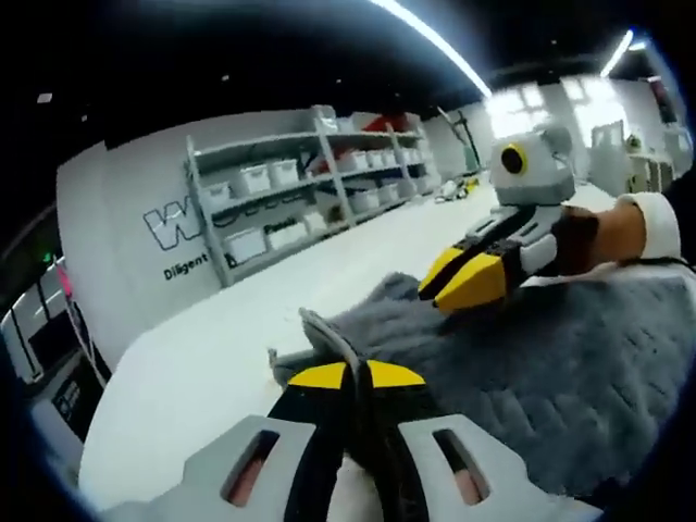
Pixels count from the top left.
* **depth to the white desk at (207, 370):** 252 mm.
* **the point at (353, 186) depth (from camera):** 3656 mm.
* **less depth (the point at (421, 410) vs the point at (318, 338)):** The point at (421, 410).
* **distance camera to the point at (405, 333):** 190 mm.
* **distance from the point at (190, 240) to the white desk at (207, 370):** 2266 mm.
